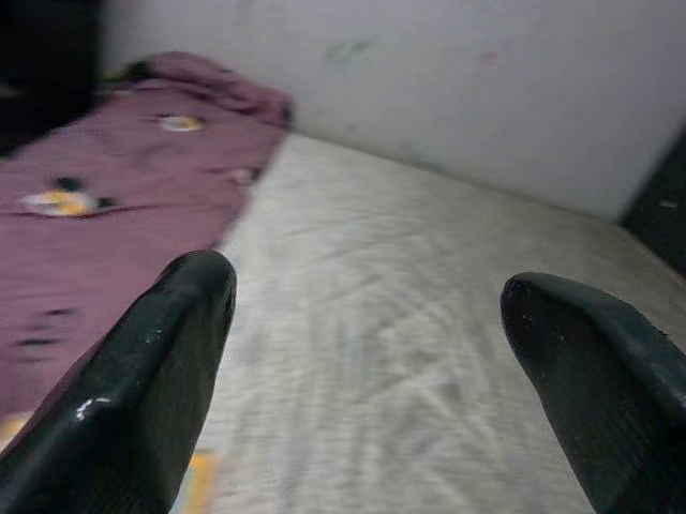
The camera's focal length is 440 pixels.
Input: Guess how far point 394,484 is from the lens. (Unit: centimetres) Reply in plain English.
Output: I'd estimate 47.7 cm.
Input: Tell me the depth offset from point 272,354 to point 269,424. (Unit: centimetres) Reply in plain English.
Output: Depth difference is -8.8 cm.
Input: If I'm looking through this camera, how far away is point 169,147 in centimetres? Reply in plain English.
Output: Looks like 97.1 cm.
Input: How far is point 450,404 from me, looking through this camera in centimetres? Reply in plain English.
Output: Around 60.0 cm.
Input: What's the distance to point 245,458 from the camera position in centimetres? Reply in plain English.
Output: The depth is 45.4 cm.
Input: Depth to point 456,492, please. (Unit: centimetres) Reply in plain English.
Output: It's about 49.0 cm away.
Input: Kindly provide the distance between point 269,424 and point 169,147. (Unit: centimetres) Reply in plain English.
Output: About 71.4 cm.
